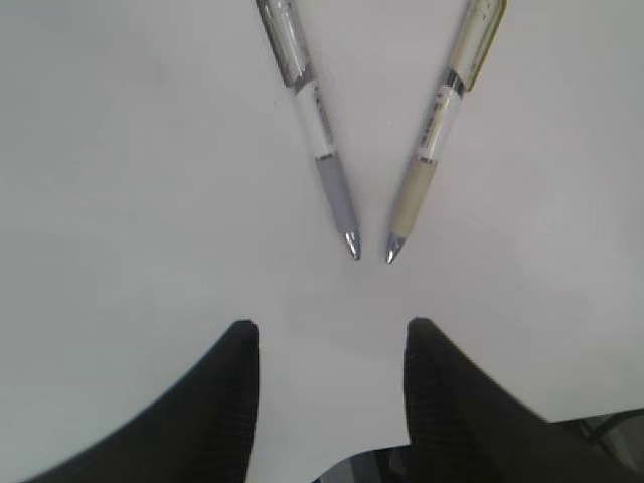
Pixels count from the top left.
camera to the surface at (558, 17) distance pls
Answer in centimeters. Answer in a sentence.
From the lens, the surface at (558, 17) is about 22.9 centimeters away.
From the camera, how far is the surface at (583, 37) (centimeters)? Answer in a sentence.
From the lens, the surface at (583, 37) is about 23.1 centimeters away.
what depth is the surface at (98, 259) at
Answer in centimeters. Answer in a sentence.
Looking through the camera, the surface at (98, 259) is about 25.3 centimeters away.
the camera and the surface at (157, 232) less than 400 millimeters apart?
Yes.
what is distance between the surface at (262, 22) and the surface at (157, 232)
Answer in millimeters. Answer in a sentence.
The actual distance between the surface at (262, 22) and the surface at (157, 232) is close to 114 millimeters.
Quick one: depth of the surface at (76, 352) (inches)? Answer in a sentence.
Looking through the camera, the surface at (76, 352) is about 10.5 inches away.
